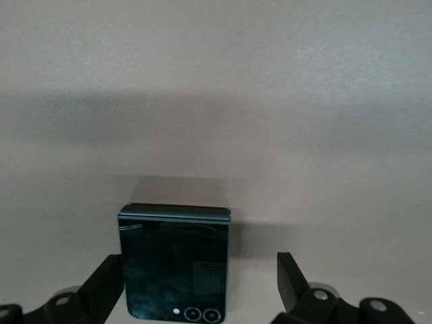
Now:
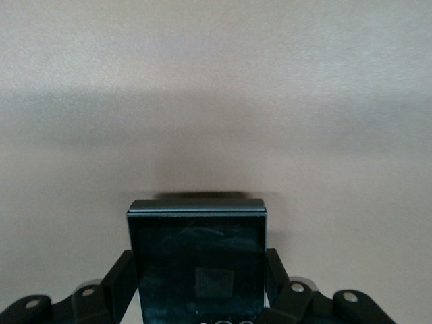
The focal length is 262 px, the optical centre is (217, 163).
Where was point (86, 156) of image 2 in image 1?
[56, 170]
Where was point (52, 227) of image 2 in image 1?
[29, 232]
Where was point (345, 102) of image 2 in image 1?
[281, 125]
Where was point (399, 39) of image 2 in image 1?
[326, 70]
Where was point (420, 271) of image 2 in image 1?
[358, 276]
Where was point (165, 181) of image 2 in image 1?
[125, 193]
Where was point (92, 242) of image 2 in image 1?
[63, 246]
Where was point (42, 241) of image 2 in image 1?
[20, 245]
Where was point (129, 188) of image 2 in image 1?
[95, 198]
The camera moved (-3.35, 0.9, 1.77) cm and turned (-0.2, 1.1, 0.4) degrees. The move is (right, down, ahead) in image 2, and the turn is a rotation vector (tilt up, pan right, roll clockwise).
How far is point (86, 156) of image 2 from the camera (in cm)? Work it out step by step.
Match in image 1: (56, 170)
Lens distortion: small
Without the rotation = (56, 170) rotated by (0.2, -1.1, -0.4) degrees = (49, 170)
Disparity in x = 49 - 86 = -37 px
Pixels from centre = 49 - 217 = -168 px
Depth = (focal length * move right - pixels from centre * move ahead) / disparity = (262 * (-3.35) - (-168) * 1.77) / (-37) = (-877.7 - (-297.36)) / (-37) = -580.34 / (-37) = 15.7 cm
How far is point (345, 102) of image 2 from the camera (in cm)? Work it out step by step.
Match in image 1: (281, 125)
Lens distortion: small
Without the rotation = (281, 125) rotated by (0.2, -1.1, -0.4) degrees = (275, 124)
Disparity in x = 275 - 345 = -70 px
Pixels from centre = 275 - 217 = 58 px
Depth = (focal length * move right - pixels from centre * move ahead) / disparity = (262 * (-3.35) - 58 * 1.77) / (-70) = (-877.7 - 102.66) / (-70) = -980.36 / (-70) = 14.0 cm
